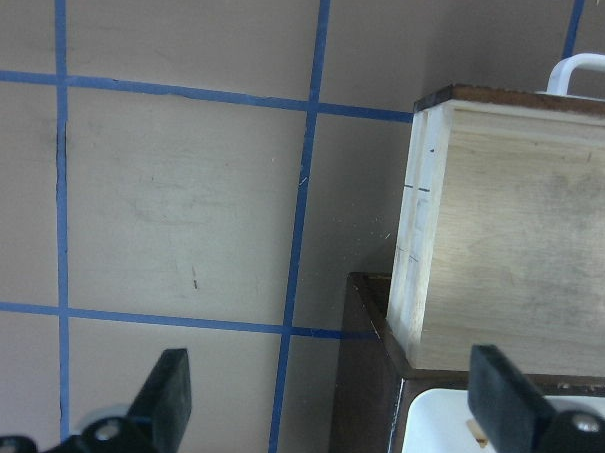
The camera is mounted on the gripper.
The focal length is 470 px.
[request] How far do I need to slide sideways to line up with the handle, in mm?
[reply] right 180
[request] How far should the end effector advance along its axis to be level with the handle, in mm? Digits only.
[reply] 184
